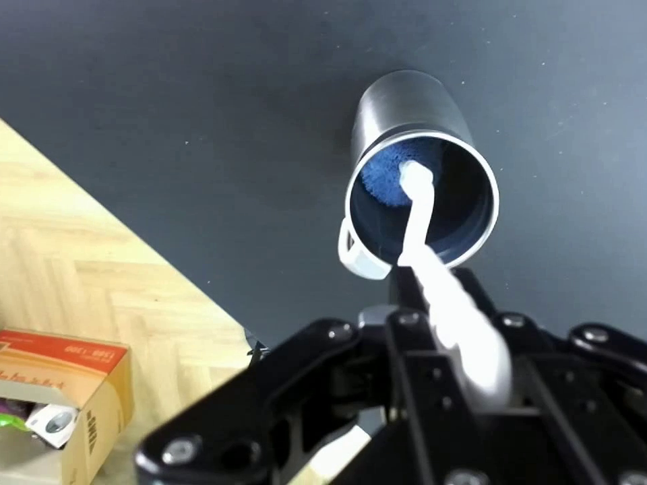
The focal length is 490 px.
> Which one is less deep in the scene, the dark table at 180,122 or the open cardboard box at 96,417?
dark table
> What's the distance to the surface at 618,324 from the camera position? In mm, please. Leave out the unit.
557
> I need to know if the surface at 593,93 is closer than 700 millimetres to the camera. (yes/no)
yes
